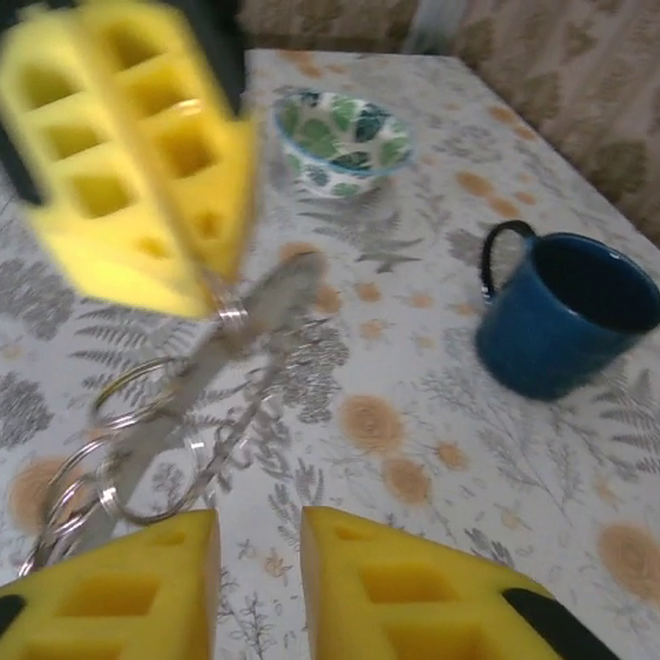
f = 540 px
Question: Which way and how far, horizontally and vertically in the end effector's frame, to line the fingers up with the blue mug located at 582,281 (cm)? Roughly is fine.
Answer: 23 cm to the right; 6 cm down.

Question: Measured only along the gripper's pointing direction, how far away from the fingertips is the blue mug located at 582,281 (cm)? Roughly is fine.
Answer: Around 29 cm.

